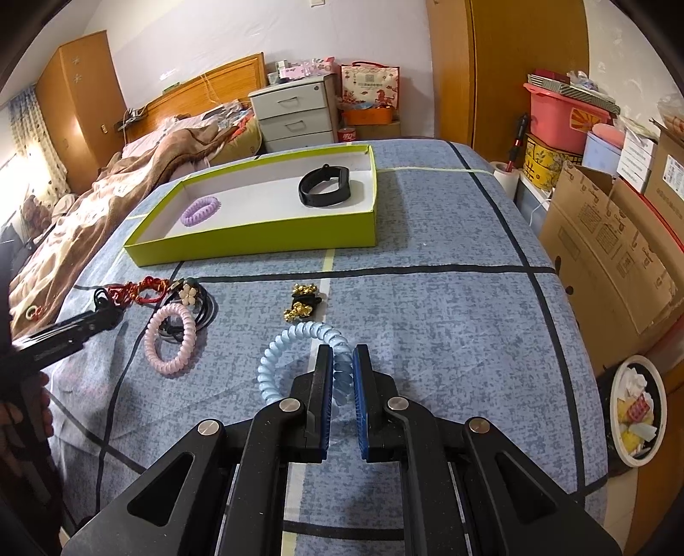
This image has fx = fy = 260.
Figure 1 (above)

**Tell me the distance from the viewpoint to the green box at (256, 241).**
About 0.203 metres

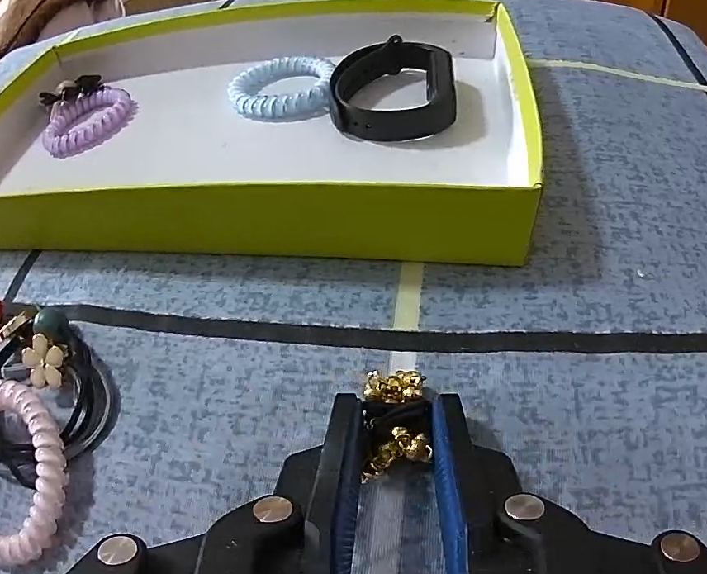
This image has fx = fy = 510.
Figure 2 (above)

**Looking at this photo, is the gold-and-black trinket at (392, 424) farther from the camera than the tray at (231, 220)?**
No

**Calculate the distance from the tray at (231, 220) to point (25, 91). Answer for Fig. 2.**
About 0.210 metres

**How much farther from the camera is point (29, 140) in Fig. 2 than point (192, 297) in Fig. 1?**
0.066 metres

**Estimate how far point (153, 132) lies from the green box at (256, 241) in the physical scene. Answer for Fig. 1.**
About 2.056 metres

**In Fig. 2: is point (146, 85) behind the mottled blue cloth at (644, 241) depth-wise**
Yes

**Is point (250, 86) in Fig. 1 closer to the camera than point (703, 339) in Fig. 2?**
No

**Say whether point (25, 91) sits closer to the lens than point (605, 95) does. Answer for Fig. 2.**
No

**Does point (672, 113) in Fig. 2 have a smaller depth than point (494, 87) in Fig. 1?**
Yes

